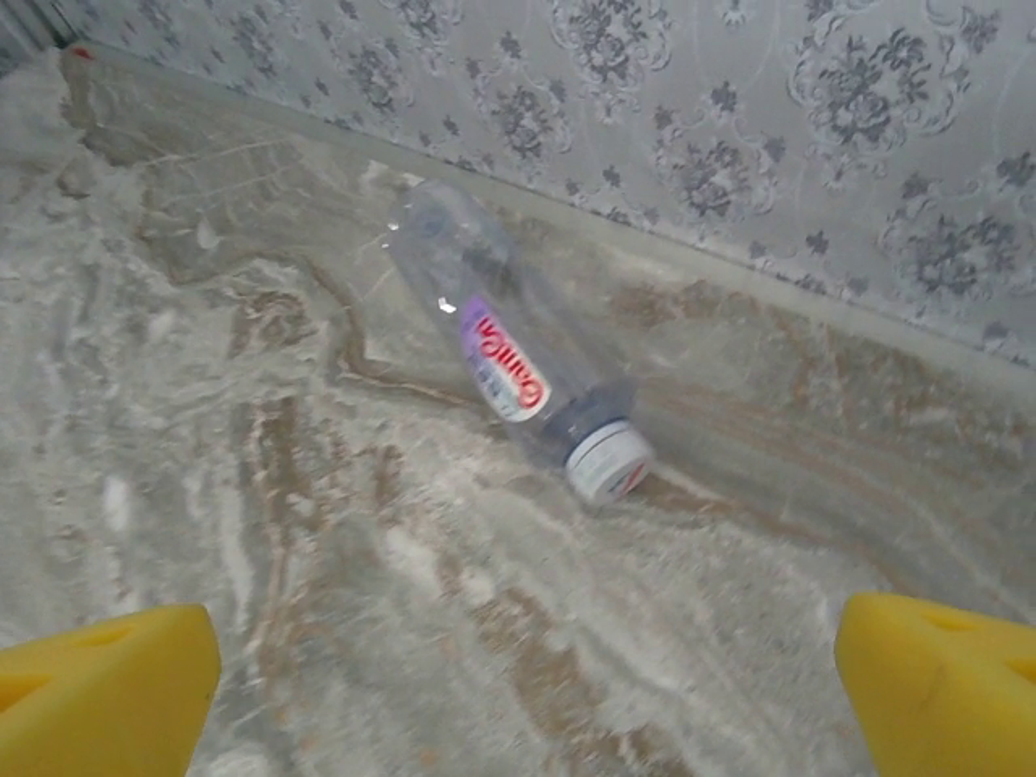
> From the gripper camera's point of view, where exactly is the white label? Please answer with x, y, z in millimetres using the axes x right, y down, z forward.
[-6, -11, 256]
